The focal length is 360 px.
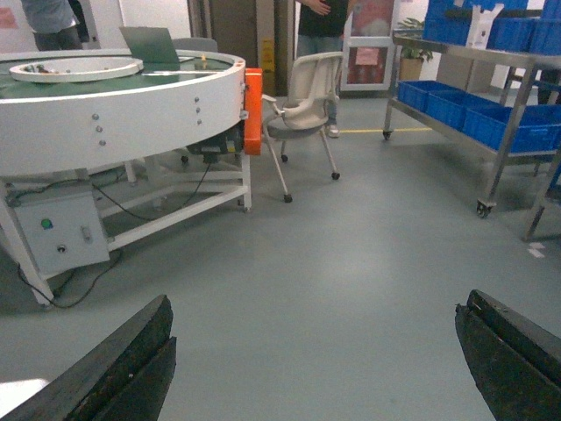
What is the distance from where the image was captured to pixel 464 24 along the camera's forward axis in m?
2.288

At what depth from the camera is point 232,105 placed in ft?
5.295

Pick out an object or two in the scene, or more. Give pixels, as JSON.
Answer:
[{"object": "laptop", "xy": [150, 43]}]

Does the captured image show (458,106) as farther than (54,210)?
Yes

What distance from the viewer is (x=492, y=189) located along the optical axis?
6.670ft

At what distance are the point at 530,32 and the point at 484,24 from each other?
254 mm

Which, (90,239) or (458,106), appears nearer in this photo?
(90,239)

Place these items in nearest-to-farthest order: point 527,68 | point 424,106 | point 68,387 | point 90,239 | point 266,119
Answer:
point 68,387 < point 90,239 < point 527,68 < point 266,119 < point 424,106

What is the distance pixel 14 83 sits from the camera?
4.980ft

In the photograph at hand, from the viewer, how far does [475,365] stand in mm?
99

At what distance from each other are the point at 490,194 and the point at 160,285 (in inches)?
72.92

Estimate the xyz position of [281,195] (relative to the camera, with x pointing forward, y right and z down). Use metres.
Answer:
(2.354, -0.047, -0.167)

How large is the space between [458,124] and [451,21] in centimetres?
74.8

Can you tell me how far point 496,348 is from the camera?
0.285ft

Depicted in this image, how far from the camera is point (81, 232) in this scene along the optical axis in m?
1.369

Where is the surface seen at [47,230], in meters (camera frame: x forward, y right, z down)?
(1.306, -0.893, 0.036)

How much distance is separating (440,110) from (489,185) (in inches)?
29.36

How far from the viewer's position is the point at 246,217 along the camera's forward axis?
2105 millimetres
